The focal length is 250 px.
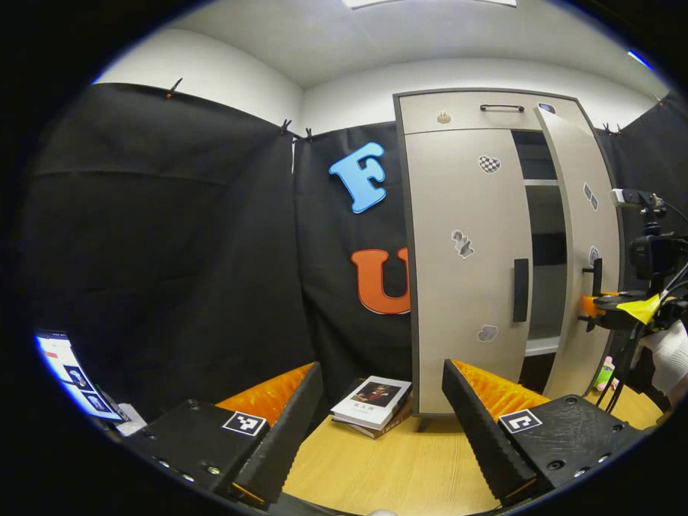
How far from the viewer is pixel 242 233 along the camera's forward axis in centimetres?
81.2

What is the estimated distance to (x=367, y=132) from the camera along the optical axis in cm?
96.5

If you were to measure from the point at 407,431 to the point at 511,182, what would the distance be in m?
0.83

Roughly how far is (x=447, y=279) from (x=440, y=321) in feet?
0.35

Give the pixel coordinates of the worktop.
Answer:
(396, 468)

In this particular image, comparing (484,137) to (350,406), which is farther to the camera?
(350,406)

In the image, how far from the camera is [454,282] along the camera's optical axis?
1.470 feet

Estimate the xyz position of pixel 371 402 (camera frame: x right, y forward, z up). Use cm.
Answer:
(6.6, 64.7, -53.0)

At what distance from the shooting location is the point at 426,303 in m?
0.47

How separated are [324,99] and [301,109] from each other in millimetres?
198

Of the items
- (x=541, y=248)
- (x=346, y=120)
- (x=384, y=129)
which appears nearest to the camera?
(x=541, y=248)

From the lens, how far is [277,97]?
1335 millimetres

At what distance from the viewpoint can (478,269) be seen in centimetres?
42.7

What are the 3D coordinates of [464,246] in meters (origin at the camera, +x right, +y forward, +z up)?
(0.239, 0.436, 0.027)

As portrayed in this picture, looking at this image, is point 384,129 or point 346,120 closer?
point 384,129

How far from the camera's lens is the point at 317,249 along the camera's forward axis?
103.6cm

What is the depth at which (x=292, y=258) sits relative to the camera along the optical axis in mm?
1003

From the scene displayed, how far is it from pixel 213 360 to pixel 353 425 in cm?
51.1
